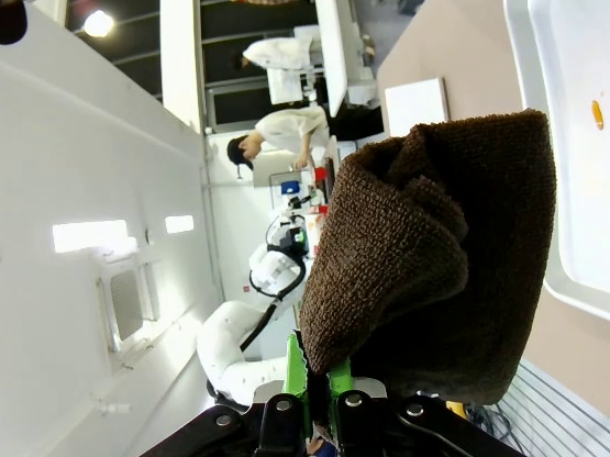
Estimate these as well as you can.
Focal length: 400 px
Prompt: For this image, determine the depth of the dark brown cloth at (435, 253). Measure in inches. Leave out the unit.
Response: 4.3

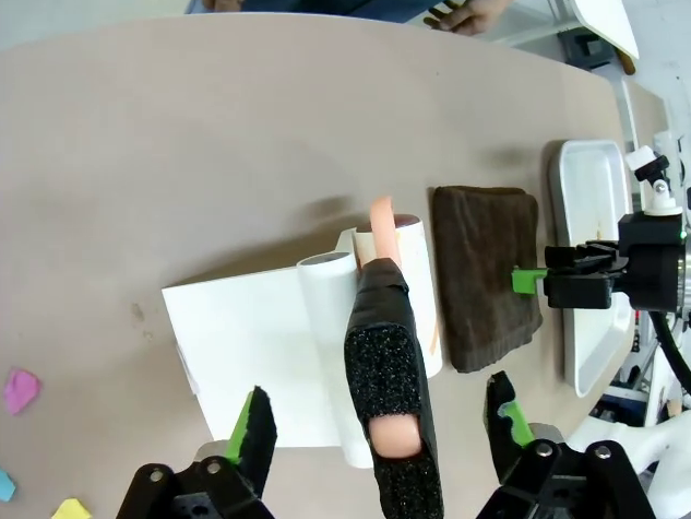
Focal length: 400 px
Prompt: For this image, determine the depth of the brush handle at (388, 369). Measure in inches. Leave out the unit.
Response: 4.2

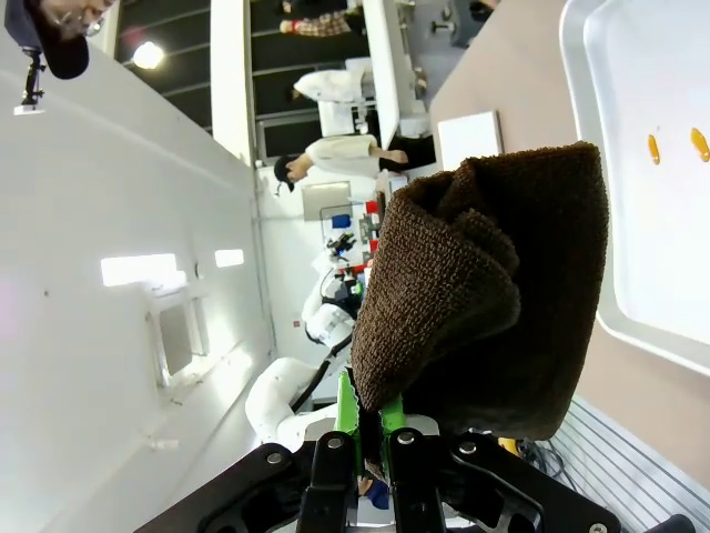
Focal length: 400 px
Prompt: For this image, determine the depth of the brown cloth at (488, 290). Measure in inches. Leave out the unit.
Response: 4.3

